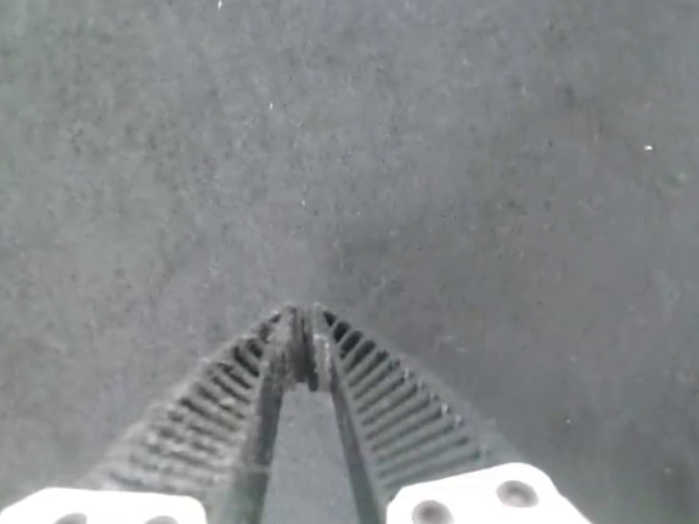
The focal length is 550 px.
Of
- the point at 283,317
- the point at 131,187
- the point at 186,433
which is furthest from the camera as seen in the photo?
the point at 131,187

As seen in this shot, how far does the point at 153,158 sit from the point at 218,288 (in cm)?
4.0

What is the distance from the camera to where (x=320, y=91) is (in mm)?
154

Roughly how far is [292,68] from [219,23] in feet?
0.08

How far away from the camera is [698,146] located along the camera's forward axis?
0.518ft

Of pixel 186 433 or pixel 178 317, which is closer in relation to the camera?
pixel 186 433

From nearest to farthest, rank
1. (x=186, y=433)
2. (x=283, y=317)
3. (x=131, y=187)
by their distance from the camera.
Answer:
(x=186, y=433) → (x=283, y=317) → (x=131, y=187)

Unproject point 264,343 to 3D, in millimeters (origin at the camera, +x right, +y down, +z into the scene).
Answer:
(-17, 17, 114)

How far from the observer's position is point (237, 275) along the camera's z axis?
15.3 centimetres

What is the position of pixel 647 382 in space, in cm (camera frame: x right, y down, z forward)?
(8.6, 3.5, 15.7)

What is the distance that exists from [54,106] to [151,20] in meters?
0.04

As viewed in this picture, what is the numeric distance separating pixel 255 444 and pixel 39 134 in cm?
11.2

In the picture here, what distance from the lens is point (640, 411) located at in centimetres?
15.7

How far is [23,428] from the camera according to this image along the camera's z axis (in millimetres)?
151

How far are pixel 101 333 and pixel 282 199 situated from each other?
0.06 meters

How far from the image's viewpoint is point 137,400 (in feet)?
0.50

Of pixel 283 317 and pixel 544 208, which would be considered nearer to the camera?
pixel 283 317

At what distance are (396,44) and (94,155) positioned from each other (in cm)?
8.9

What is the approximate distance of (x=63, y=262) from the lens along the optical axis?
0.498 feet

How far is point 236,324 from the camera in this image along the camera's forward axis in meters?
0.15

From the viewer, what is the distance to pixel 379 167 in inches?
6.09

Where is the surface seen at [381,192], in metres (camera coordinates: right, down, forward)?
(0.009, -0.020, 0.155)
